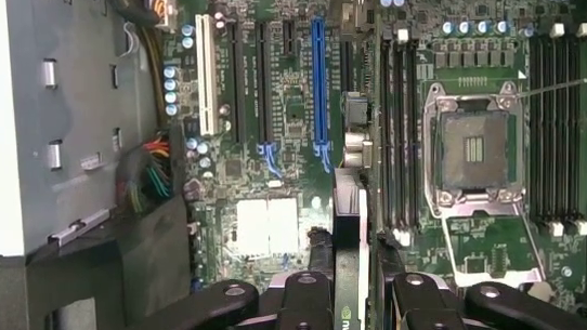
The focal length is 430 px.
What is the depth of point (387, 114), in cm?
31.9
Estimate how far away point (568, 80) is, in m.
0.320
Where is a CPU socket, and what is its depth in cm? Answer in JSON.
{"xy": [471, 131], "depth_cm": 32.1}
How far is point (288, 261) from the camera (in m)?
0.323
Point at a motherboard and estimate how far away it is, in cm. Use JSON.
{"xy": [469, 66], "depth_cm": 31.9}
